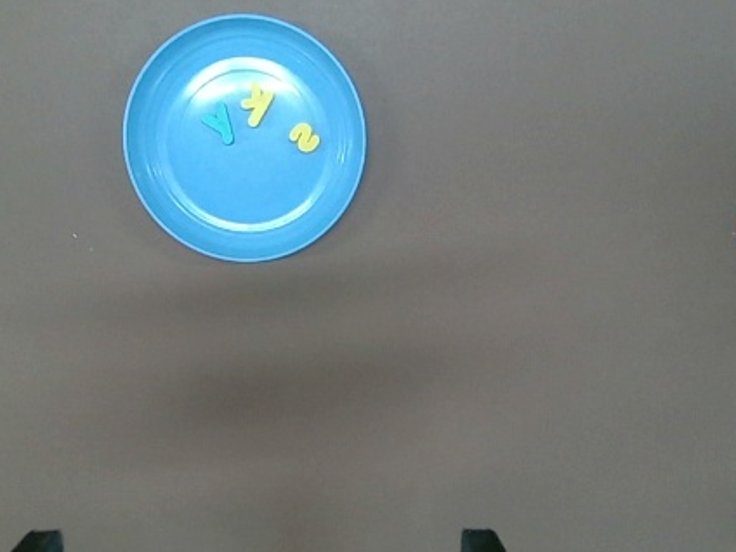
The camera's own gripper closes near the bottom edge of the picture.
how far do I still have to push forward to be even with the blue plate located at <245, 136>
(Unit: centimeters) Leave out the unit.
41.3
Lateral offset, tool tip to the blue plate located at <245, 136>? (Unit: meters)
left 0.042
